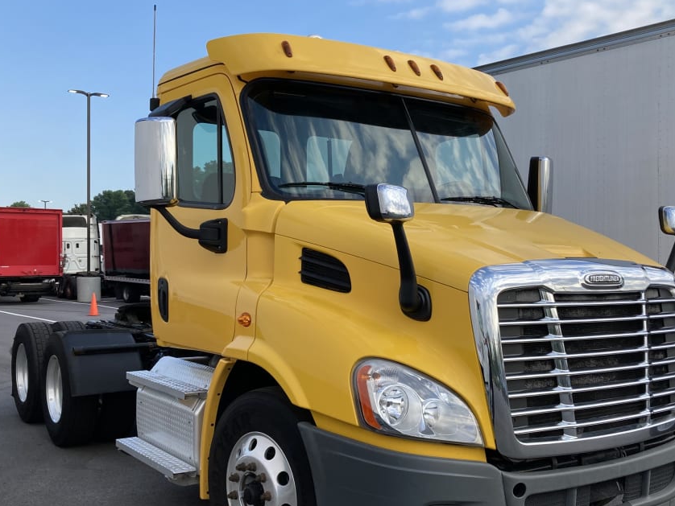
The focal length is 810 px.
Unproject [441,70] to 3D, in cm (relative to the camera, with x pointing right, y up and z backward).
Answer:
(63, 112, -496)

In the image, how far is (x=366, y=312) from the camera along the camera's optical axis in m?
3.66

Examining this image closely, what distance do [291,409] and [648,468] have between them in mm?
1649

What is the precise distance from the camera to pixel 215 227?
4.53 m

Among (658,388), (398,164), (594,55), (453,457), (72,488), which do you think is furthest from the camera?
(594,55)

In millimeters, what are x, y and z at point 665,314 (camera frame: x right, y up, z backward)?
(1587, -296, -3884)

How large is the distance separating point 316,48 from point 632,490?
278 centimetres

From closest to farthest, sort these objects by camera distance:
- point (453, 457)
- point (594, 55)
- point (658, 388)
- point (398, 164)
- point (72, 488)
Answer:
point (453, 457) < point (658, 388) < point (398, 164) < point (72, 488) < point (594, 55)

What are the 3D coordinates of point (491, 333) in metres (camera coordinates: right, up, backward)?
(0.63, -0.33, -3.28)

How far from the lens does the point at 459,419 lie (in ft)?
10.7

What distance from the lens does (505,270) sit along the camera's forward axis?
338cm

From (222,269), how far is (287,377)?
1.06 m

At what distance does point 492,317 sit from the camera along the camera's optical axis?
10.8 feet

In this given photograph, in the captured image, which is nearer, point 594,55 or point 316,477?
point 316,477

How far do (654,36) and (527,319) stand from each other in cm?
426

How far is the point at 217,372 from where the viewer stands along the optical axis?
14.0 feet

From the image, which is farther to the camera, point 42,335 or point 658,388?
point 42,335

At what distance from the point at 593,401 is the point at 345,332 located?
114 centimetres

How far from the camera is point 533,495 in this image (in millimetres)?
3321

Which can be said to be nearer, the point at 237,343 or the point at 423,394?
the point at 423,394

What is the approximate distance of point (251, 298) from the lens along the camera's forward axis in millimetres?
4119

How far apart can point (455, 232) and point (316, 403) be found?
1.07m

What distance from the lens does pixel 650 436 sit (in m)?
3.71
